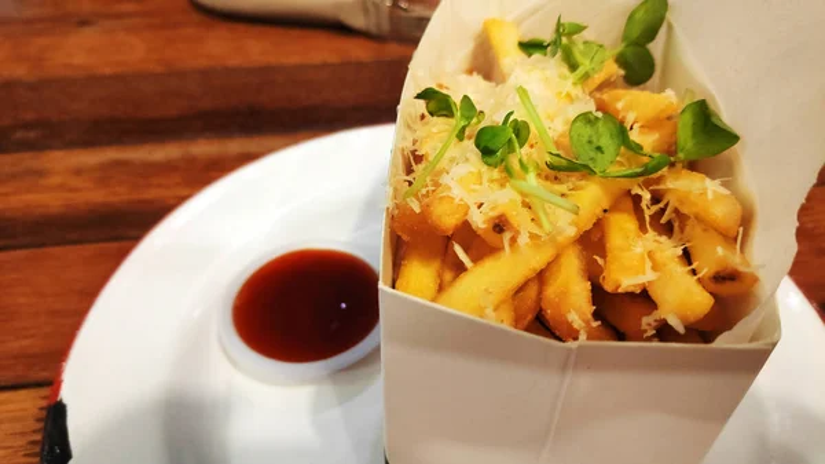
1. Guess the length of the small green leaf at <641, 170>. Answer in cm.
1.9 centimeters
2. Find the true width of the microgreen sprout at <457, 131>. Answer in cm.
1.7 centimeters
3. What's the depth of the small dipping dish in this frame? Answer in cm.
36.3 centimeters
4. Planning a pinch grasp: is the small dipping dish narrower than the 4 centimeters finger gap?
No
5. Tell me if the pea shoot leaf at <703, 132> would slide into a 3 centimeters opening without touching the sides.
Yes
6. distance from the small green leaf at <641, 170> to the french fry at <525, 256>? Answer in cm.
4.0 centimeters
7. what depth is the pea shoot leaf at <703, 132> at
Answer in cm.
25.1 centimeters
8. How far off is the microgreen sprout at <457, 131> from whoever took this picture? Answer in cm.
25.3 centimeters
